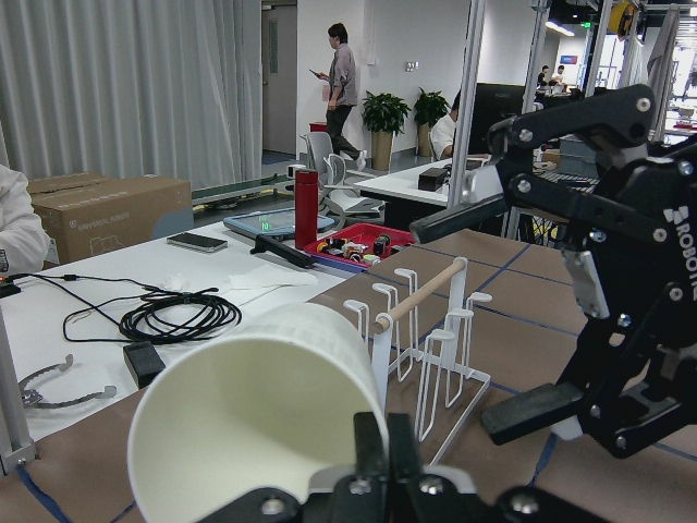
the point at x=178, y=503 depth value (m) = 0.173
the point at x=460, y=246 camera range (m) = 1.296
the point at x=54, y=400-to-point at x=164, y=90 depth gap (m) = 3.106
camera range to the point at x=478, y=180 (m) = 0.196
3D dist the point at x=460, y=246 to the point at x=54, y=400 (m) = 0.936
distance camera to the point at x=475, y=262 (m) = 1.197
